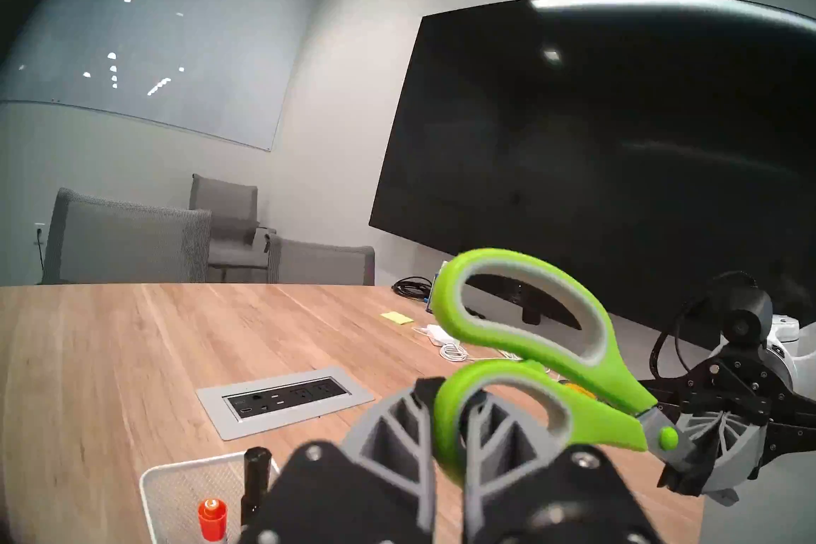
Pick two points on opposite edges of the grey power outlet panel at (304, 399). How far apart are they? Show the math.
True size ≈ 24.4 cm
Edge pixels: (208, 415), (365, 389)
Apparent size = √((365 - 208)² + (415 - 389)²) = 159 px
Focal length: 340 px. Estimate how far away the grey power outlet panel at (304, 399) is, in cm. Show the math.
Depth = focal length · true size / apparent size = 340 · 24.4 / 159 = 52.2 cm
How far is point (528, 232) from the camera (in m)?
1.089
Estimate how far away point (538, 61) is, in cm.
106.5
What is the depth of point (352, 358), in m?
0.691
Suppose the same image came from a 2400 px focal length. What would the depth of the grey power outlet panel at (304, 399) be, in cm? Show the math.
Depth = focal length · true size / apparent size = 2400 · 24.4 / 159 = 368.3 cm
